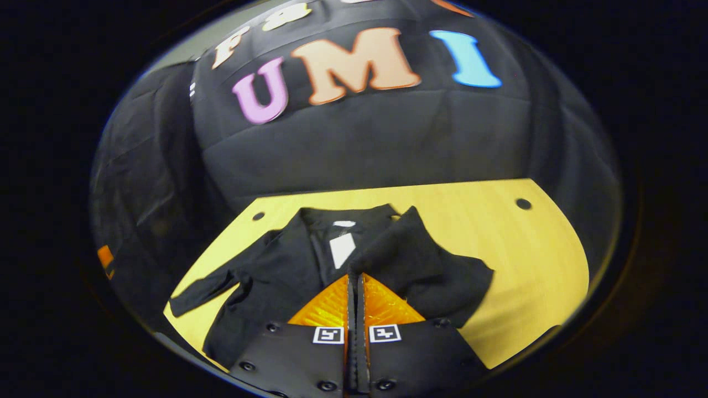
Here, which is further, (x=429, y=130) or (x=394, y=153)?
(x=394, y=153)

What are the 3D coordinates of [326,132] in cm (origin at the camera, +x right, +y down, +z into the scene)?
(-8.7, -34.8, 60.3)

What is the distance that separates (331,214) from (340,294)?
374 mm

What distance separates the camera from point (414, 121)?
0.513 m

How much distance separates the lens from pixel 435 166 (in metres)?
0.591

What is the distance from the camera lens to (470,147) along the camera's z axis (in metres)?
0.502

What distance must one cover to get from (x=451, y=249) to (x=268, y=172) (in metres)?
0.790

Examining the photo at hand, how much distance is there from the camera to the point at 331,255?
34.5 centimetres

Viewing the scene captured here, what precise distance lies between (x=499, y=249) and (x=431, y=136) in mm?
467

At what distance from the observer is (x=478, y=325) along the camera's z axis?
0.536 feet

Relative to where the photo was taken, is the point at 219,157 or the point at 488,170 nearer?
the point at 488,170

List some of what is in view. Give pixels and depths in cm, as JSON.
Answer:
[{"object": "garment", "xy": [276, 271], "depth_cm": 32.3}, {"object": "white label", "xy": [341, 247], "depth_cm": 35.6}]

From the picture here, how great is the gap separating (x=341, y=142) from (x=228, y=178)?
0.691 meters

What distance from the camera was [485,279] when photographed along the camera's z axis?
214 mm

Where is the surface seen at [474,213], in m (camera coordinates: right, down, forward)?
(0.298, -0.010, 0.366)

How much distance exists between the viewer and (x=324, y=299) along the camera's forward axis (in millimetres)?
101

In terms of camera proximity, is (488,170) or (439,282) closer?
(439,282)

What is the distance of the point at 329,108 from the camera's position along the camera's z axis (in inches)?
21.15
